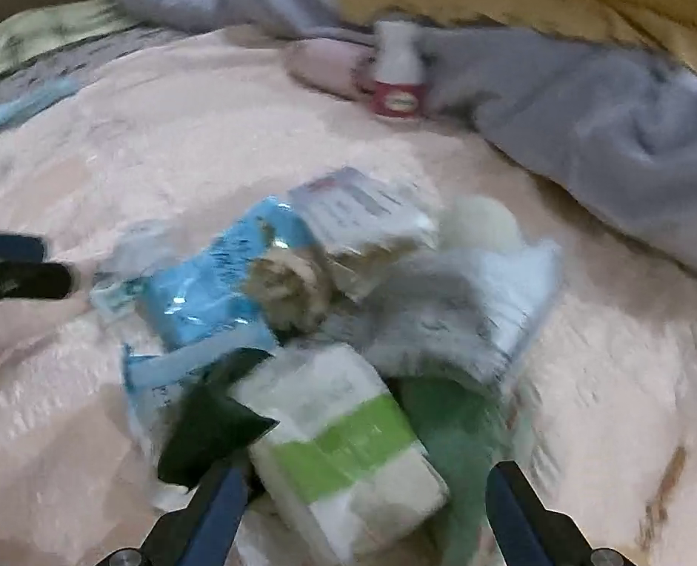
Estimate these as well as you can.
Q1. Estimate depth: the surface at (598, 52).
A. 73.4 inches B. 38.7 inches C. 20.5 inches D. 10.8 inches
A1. D

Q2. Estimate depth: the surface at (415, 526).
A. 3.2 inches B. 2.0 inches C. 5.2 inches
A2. C

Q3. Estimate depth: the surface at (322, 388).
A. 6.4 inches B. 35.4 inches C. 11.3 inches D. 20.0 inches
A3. A

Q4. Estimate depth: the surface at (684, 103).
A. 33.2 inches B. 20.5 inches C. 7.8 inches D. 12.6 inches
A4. C

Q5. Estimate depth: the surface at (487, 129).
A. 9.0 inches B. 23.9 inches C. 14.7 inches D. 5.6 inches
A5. C

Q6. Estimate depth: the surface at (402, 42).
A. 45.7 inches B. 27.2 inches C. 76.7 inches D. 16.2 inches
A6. D

